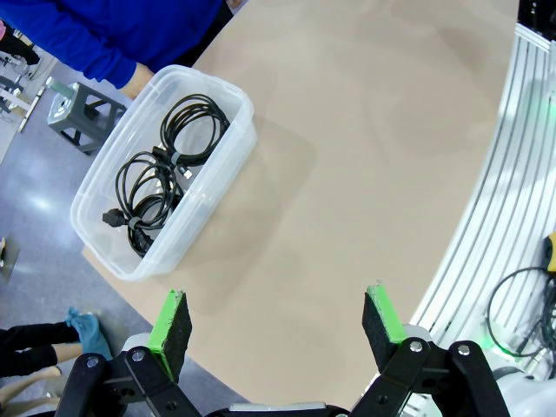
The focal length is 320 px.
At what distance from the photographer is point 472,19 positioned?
0.49m

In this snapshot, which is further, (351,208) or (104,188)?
(104,188)

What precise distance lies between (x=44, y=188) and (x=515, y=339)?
8.928 feet

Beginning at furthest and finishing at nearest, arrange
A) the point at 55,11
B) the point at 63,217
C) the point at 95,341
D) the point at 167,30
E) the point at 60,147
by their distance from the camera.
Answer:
1. the point at 60,147
2. the point at 63,217
3. the point at 95,341
4. the point at 167,30
5. the point at 55,11

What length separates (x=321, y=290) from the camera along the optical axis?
0.46 metres

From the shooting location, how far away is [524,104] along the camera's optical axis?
561mm

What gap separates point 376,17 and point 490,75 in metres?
0.26

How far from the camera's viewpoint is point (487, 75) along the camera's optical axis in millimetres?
460

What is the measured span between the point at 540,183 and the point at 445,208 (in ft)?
1.12

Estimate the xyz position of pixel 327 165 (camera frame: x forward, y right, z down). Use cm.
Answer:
(49.8, 8.0, -7.8)

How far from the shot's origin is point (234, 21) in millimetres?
629

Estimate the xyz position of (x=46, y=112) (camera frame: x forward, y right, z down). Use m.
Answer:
(2.160, -2.049, -0.904)

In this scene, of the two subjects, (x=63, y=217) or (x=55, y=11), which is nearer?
(x=55, y=11)

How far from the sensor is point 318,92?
532 mm

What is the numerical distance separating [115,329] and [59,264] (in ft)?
2.19

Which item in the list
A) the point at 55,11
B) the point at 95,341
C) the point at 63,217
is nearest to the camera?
the point at 55,11

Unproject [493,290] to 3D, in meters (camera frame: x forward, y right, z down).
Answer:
(0.509, 0.429, 0.152)

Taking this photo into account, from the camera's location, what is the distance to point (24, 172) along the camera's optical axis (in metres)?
2.07

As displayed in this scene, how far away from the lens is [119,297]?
5.139 feet

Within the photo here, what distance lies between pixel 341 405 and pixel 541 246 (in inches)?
20.53

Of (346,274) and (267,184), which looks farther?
(267,184)

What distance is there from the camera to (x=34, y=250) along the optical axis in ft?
6.03

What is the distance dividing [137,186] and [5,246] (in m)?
2.55
